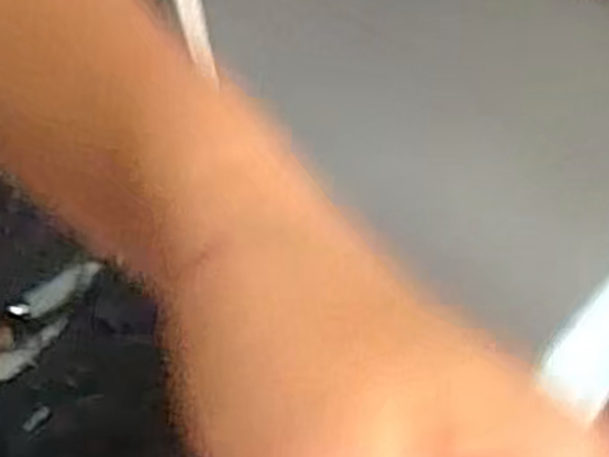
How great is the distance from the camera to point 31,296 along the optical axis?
1371 mm

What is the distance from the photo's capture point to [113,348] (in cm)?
138.1

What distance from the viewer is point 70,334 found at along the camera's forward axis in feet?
4.518

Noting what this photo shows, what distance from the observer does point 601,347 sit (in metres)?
0.434

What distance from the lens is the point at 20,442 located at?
135.4 centimetres
